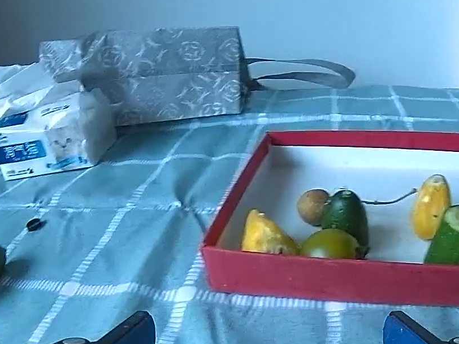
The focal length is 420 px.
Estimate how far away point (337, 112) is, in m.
0.531
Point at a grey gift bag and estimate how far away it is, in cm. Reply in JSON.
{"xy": [163, 73], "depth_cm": 52.3}
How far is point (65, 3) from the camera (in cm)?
75.1
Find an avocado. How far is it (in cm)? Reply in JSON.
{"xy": [345, 210], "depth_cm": 25.6}
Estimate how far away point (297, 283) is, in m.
0.235
